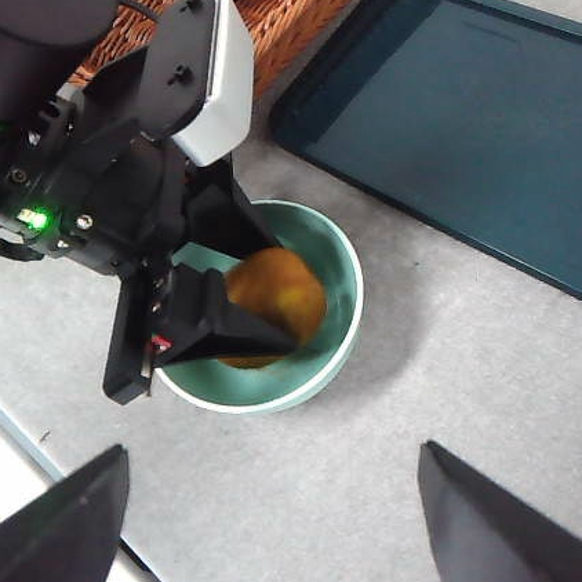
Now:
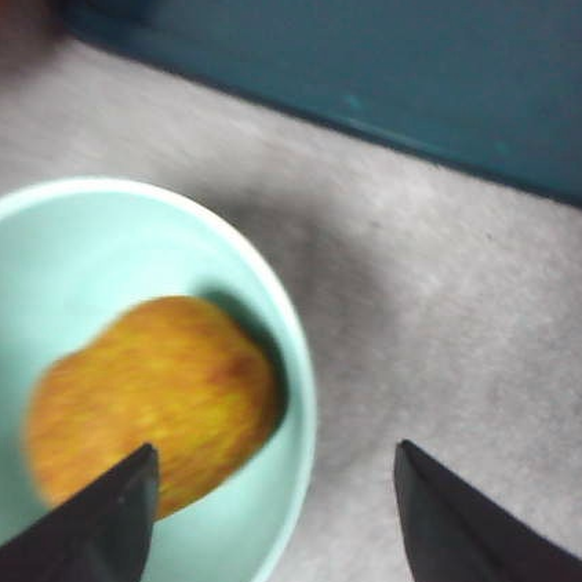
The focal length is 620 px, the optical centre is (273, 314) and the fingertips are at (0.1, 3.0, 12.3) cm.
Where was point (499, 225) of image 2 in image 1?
[483, 275]
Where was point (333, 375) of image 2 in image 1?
[375, 335]
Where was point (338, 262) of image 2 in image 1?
[392, 278]
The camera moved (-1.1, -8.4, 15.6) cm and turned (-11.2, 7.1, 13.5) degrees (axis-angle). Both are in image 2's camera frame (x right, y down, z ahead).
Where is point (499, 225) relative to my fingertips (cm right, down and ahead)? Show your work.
In image 1: (483, 275)
Lens distortion: small
Corrected for the turn = (483, 275) rotated by (11.2, -7.1, -13.5) degrees = (378, 114)
Shift in x = 378 - 499 = -121 px
Pixels from centre = 378 - 273 = 105 px
Depth = (focal length * move right - pixels from centre * move ahead) / shift = (620 * (-1.1) - 105 * 15.6) / (-121) = (-682 - 1638) / (-121) = -2320 / (-121) = 19.2 cm
Right of the camera = (x - centre x) * depth / focal length = (499 - 273) * 19.2 / 620 = 7.0 cm
Down from the camera = (y - centre y) * depth / focal length = (225 - 314) * 19.2 / 620 = -2.8 cm
Offset = (right, down, depth) - fingertips = (7.0, -2.8, 19.2) - (0.1, 3.0, 12.3) = (6.9, -5.8, 6.9) cm
Between the fingers? no
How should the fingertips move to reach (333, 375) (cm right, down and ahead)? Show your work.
In image 1: (375, 335)
Lens distortion: small
Corrected for the turn = (375, 335) rotated by (11.2, -7.1, -13.5) degrees = (286, 199)
Shift in y = 199 - 375 = -176 px
Pixels from centre = 199 - 314 = -115 px
Depth = (focal length * move down - pixels from centre * move ahead) / shift = (620 * (-8.4) - (-115) * 15.6) / (-176) = (-5208 - (-1794)) / (-176) = -3414 / (-176) = 19.4 cm
Right of the camera = (x - centre x) * depth / focal length = (333 - 273) * 19.4 / 620 = 1.9 cm
Down from the camera = (y - centre y) * depth / focal length = (375 - 314) * 19.4 / 620 = 1.9 cm
Offset = (right, down, depth) - fingertips = (1.9, 1.9, 19.4) - (0.1, 3.0, 12.3) = (1.8, -1.1, 7.1) cm
Between the fingers? no
